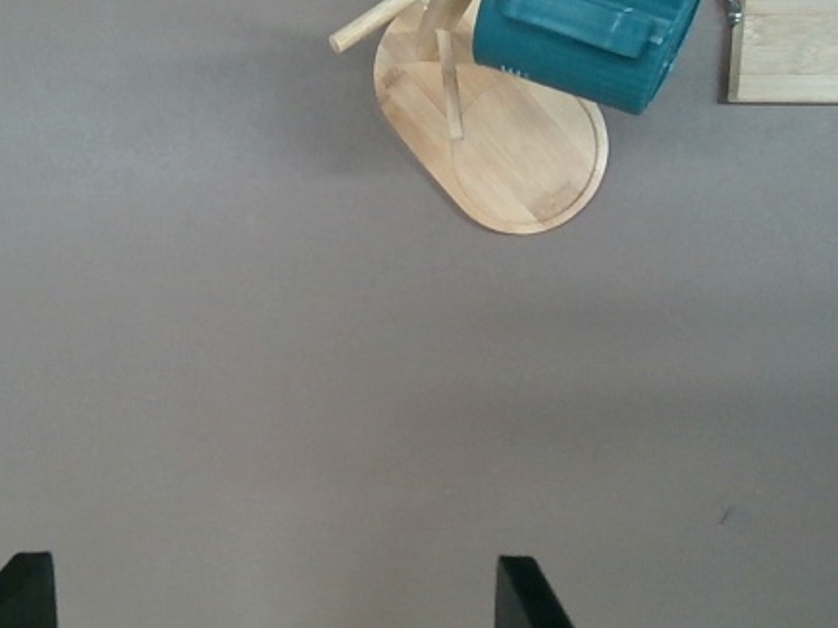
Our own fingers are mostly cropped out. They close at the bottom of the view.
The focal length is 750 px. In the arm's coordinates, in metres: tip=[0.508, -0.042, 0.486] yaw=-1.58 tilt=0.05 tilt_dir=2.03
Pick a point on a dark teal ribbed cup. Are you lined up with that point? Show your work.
Dark teal ribbed cup: at (582, 12)
Spot straight below the gripper: (335, 326)
Error right in the image ≈ 0.130 m
Error up in the image ≈ 0.187 m
Image right, in the arm's axes = (cos(yaw), sin(yaw)) = (cos(-1.58), sin(-1.58)) = (-0.009, -1.000)
Image up, in the arm's axes = (-sin(yaw), cos(yaw)) = (1.000, -0.009)
Move = error right · image right + error up · image up = 0.130 · (-0.009, -1.000) + 0.187 · (1.000, -0.009) = (0.186, -0.132) m
New position = tip + move = (0.508, -0.042) + (0.186, -0.132) = (0.694, -0.174) m
Distance to move = √(0.186² + (-0.132)²) = 0.228 m
Lined up (within 0.02 m)? 0.228 ≥ 0.02, so no
